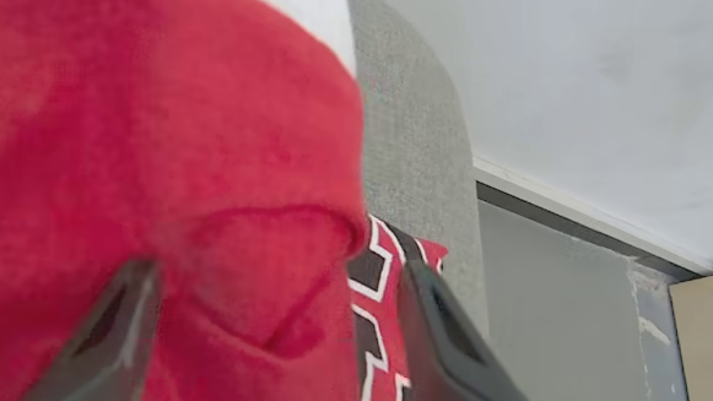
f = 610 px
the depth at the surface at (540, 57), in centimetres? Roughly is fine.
Somewhere near 52 centimetres.
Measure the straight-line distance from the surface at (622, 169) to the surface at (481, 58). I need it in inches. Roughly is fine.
I get 9 inches.
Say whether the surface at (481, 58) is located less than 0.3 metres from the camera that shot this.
Nope.
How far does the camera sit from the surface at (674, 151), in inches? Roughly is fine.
It's about 25 inches away.
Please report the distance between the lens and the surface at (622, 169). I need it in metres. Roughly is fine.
Looks like 0.66 metres.
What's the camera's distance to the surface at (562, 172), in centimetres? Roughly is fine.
Around 67 centimetres.
